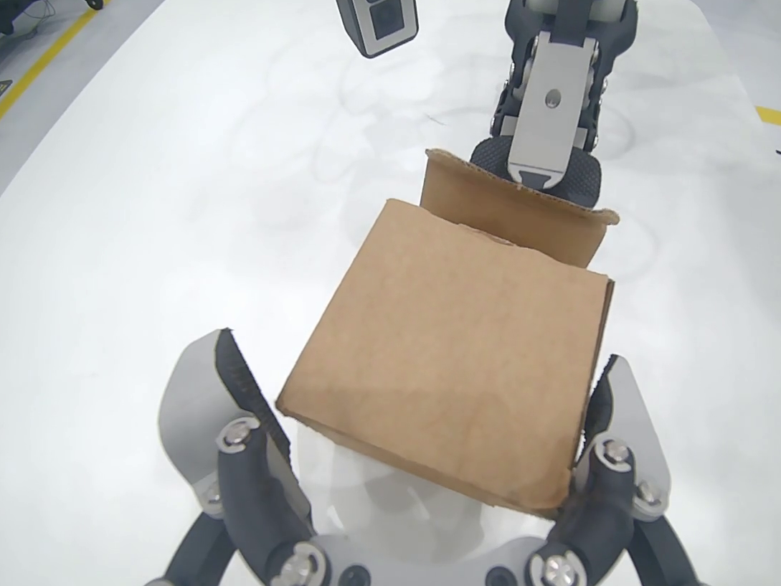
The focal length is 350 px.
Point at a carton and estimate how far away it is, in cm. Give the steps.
Location: (454, 345)
Endpoints: (344, 276), (592, 374)
Size in the image = √((592 − 344)² + (374 − 276)²) = 267 px
Physical size ≈ 8.4 cm
Depth = focal length × physical size / size in the image = 350 × 8.4 / 267 = 11.0 cm
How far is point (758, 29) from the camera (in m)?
1.49
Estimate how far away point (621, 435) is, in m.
0.09
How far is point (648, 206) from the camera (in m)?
0.24
